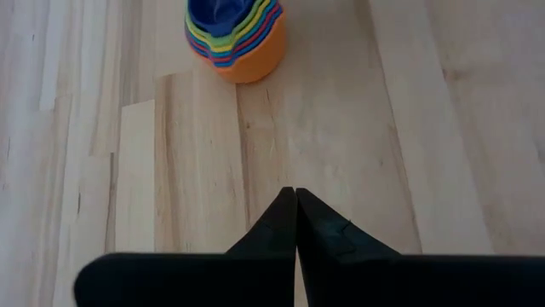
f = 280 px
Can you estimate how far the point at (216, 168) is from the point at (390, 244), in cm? 16.3 cm
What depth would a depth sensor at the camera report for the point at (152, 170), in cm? 27.6 cm
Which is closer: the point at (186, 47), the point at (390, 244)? the point at (390, 244)
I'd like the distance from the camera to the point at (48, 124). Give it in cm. 32.1 cm
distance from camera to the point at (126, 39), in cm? 32.3 cm
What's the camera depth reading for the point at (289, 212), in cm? 8.2 cm
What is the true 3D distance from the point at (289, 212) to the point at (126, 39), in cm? 33.8 cm
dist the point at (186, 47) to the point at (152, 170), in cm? 13.9 cm
